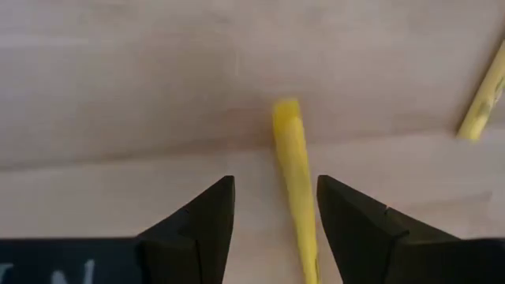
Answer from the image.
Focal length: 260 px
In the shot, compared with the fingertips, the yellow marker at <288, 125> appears higher.
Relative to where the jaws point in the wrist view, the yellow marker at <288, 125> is 23 millimeters up.
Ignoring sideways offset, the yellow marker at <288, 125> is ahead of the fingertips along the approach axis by 16 millimeters.
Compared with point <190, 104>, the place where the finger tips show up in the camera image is lower.
